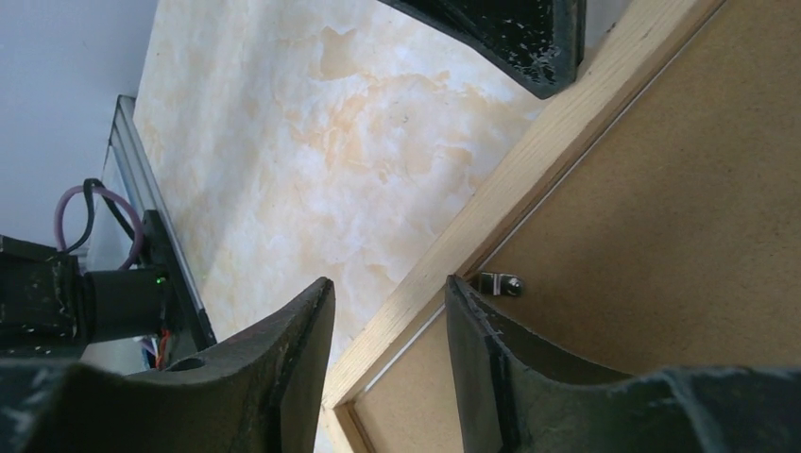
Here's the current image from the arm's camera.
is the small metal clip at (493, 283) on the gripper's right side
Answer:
Yes.
